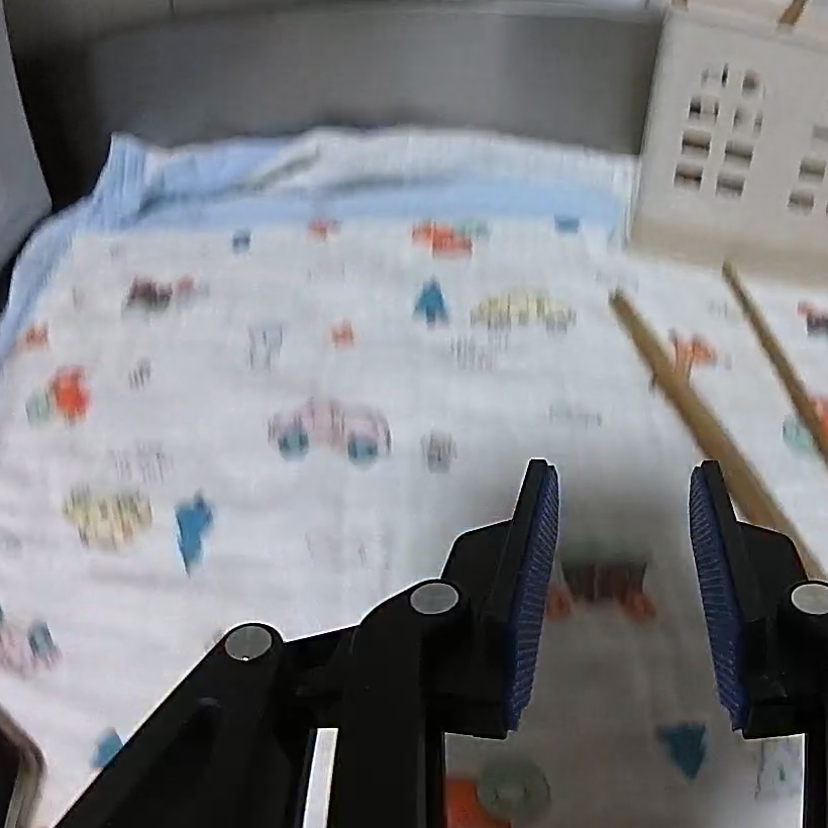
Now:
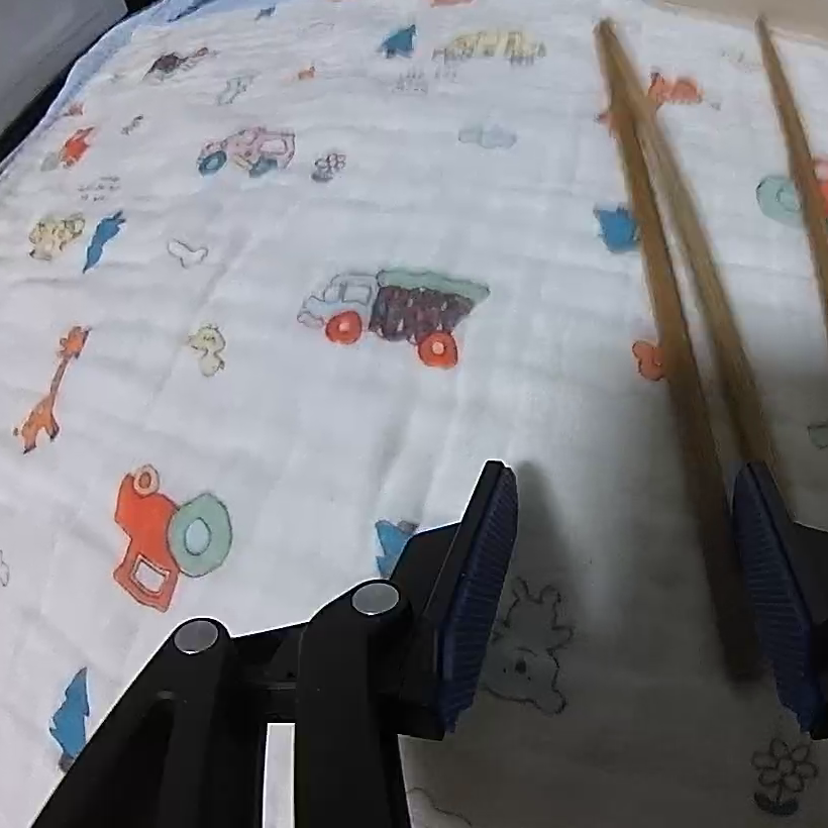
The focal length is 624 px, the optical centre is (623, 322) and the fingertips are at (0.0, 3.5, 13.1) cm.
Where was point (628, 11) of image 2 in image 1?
[620, 265]
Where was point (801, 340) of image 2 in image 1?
out of view
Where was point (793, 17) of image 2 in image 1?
[747, 260]
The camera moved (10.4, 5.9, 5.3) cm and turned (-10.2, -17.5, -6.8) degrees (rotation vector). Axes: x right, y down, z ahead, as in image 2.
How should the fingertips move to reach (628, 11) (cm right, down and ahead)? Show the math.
Match in image 1: (620, 265)
Lens distortion: large, but it has little effect on this depth
Corrected for the turn = (620, 265) rotated by (10.2, 17.5, 6.8) degrees = (834, 156)
Parallax in x = 834 - 628 = 206 px
Pixels from centre = 834 - 623 = 211 px
Depth = (focal length * move right - pixels from centre * move ahead) / parallax = (624 * 10.4 - 211 * 5.3) / 206 = (6489.6 - 1118.3) / 206 = 5371.3 / 206 = 26.1 cm
Right of the camera: about 0.2 cm
Down from the camera: about -14.3 cm
From the fingertips = (right, down, depth) - fingertips = (0.2, -14.3, 26.1) - (0.0, 3.5, 13.1) = (0.2, -17.8, 13.0) cm
Between the fingers? no
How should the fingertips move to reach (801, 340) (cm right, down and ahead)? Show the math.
Match in image 1: out of view, so can't triangulate
Depth by eye: about 15.3 cm
Right of the camera = (x - centre x) * depth / focal length = (801 - 623) * 15.3 / 624 = 4.4 cm
Down from the camera = (y - centre y) * depth / focal length = (340 - 322) * 15.3 / 624 = 0.4 cm
From the fingertips = (right, down, depth) - fingertips = (4.4, 0.4, 15.3) - (0.0, 3.5, 13.1) = (4.4, -3.1, 2.2) cm
Between the fingers? no
